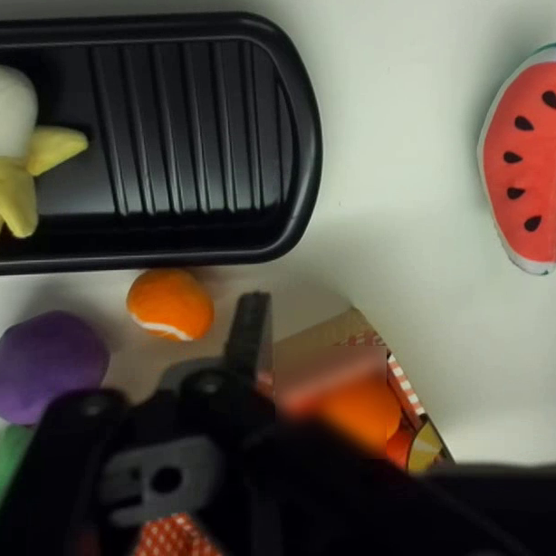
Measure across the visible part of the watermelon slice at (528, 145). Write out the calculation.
True span ≈ 12.4 cm
Edges: (509, 257), (547, 44)
Apparent span = √((547 - 509)² + (257 - 44)²) = 216 px
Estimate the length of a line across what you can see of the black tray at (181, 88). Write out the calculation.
True span ≈ 15.1 cm
Edges: (88, 19), (97, 268)
Apparent span = √((97 - 88)² + (268 - 19)²) = 249 px
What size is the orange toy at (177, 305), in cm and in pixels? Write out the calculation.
True span ≈ 5.2 cm
Edges: (127, 305), (212, 305)
Apparent span = 212 - 127 = 85 px
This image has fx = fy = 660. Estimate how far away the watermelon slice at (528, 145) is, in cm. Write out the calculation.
Depth = focal length × true span / apparent span = 660 × 12.4 / 216 = 37.9 cm
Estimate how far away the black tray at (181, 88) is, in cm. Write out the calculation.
Depth = focal length × true span / apparent span = 660 × 15.1 / 249 = 40.0 cm
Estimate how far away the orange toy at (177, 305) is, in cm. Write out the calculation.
Depth = focal length × true span / apparent span = 660 × 5.2 / 85 = 40.4 cm
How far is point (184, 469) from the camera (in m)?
0.115
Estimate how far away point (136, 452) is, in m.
0.109
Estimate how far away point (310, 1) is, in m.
0.383
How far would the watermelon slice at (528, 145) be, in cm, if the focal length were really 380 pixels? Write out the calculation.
Depth = focal length × true span / apparent span = 380 × 12.4 / 216 = 21.8 cm
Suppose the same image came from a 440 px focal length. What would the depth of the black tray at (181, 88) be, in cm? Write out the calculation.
Depth = focal length × true span / apparent span = 440 × 15.1 / 249 = 26.7 cm
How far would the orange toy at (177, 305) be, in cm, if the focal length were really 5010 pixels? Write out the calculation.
Depth = focal length × true span / apparent span = 5010 × 5.2 / 85 = 306.5 cm
